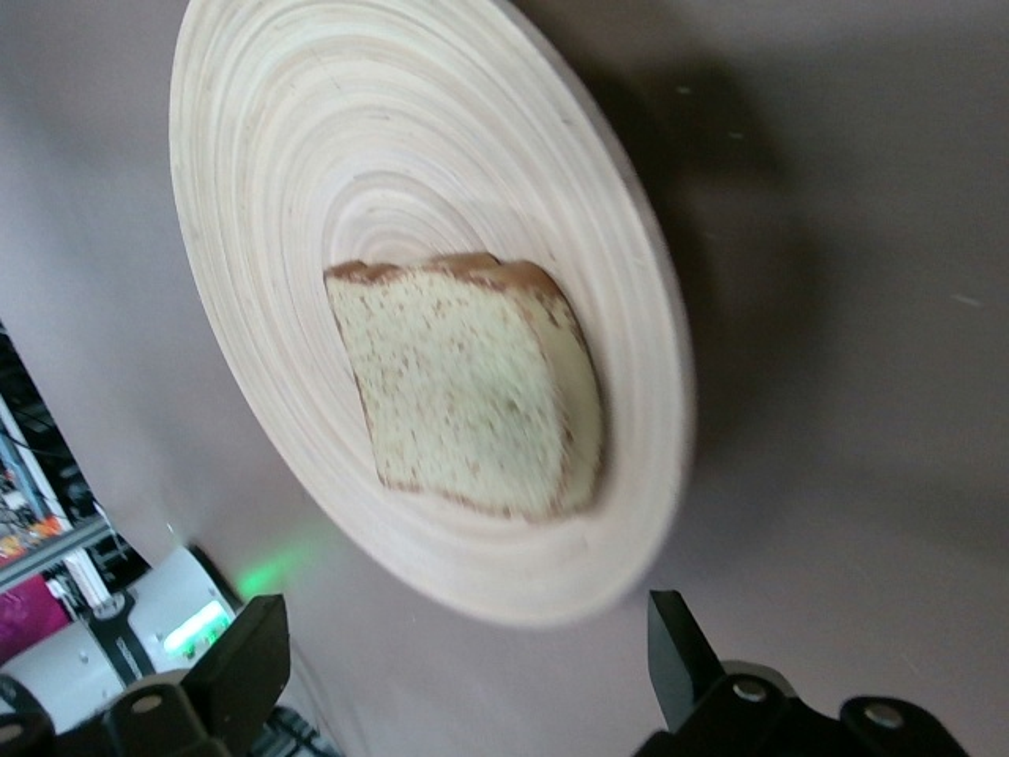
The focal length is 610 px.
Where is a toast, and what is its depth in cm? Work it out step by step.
Position in the image: (475, 396)
Endpoints: (439, 257), (513, 517)
Apparent size = √((513 − 439)² + (517 − 257)²) = 270 px
Actual size ≈ 11.2 cm
Depth = focal length × actual size / apparent size = 610 × 11.2 / 270 = 25.3 cm
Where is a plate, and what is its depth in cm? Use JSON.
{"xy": [314, 158], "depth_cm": 27.5}
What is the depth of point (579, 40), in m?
0.192
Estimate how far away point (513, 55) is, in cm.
17.2
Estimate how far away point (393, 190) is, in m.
0.258
